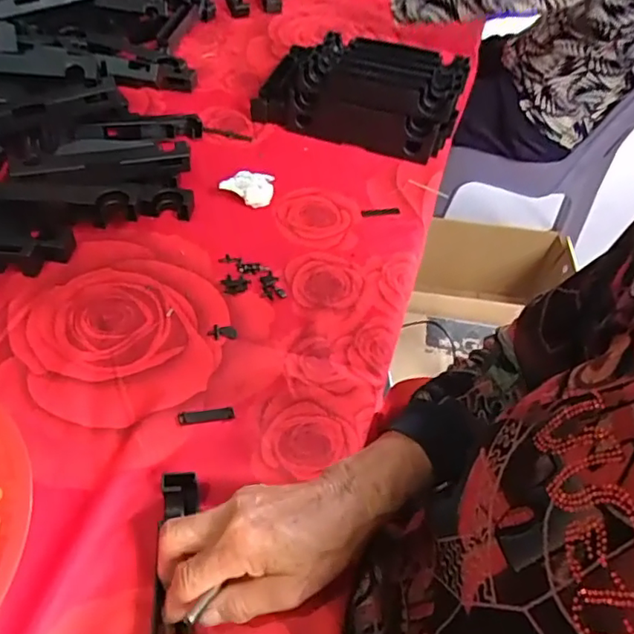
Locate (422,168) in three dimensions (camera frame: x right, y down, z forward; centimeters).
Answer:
(13.5, -19.3, 76.3)

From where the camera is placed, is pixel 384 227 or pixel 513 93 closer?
pixel 384 227

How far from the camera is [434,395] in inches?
16.03

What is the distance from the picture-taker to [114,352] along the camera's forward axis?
500mm

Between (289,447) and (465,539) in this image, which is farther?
(289,447)

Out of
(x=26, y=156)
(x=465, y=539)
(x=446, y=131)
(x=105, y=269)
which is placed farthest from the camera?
(x=446, y=131)

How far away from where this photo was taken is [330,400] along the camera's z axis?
49.2cm

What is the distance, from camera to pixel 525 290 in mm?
1328

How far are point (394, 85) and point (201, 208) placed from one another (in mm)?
289

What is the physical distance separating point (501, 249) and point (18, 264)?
38.56 inches

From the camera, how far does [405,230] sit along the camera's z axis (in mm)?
688

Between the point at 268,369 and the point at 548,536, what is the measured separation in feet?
0.972

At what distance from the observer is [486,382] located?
402 millimetres

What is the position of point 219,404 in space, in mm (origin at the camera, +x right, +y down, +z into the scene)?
(-82, 73, 468)

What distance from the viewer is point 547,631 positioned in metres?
0.222

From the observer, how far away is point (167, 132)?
75.7cm

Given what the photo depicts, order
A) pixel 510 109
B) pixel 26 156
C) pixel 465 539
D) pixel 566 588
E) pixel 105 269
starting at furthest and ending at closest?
1. pixel 510 109
2. pixel 26 156
3. pixel 105 269
4. pixel 465 539
5. pixel 566 588

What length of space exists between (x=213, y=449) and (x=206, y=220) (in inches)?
11.89

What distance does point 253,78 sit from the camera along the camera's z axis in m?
0.902

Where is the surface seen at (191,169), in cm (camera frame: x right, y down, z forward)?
(-15.1, -17.6, 68.1)

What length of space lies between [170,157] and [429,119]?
1.068ft

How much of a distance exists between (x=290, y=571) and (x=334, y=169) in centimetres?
54.3

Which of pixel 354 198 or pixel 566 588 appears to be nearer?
pixel 566 588
